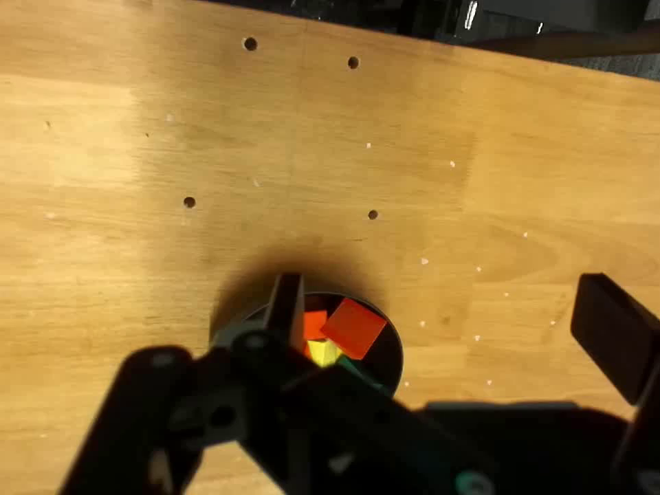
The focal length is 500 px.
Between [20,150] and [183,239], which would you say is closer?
[20,150]

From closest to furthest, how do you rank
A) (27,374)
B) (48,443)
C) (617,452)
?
(617,452), (27,374), (48,443)

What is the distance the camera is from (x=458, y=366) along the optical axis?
0.56 m

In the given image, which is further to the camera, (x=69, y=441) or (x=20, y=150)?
(x=69, y=441)

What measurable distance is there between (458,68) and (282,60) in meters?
0.15

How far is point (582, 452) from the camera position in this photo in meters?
0.08

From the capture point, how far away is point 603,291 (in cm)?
14.1

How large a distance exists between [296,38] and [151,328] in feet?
0.91

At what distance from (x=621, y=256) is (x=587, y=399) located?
0.20 metres

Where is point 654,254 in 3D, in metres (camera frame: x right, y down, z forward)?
(0.367, 0.008, 0.556)

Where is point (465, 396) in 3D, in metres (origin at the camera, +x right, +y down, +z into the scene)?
(0.156, 0.172, 0.576)

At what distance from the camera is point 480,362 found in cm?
56.1

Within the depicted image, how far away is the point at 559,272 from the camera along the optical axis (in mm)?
536

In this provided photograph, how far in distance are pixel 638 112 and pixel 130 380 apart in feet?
1.75

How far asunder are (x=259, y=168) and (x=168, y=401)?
341 millimetres

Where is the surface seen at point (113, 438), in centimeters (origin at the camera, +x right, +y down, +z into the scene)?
(-3.6, 3.2, 8.6)

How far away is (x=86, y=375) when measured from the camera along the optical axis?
0.46 metres

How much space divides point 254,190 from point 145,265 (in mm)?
112

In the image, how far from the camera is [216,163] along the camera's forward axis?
41.3 centimetres

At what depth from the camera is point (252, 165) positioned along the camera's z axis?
1.376 ft

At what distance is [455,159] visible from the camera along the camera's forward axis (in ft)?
1.50

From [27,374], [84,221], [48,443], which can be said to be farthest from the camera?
[48,443]

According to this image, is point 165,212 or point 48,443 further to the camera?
point 48,443
